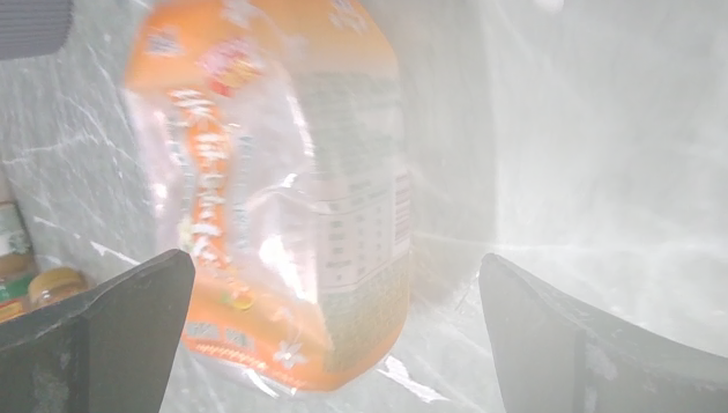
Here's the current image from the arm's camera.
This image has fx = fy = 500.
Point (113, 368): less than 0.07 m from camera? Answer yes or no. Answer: No.
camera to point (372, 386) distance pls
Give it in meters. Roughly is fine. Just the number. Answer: 0.26
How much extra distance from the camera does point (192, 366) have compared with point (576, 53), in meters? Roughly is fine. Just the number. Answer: 0.21
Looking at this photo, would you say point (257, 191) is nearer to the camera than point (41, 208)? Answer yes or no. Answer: Yes.
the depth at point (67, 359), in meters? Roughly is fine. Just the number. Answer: 0.08
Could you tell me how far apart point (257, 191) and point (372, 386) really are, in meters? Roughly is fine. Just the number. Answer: 0.14
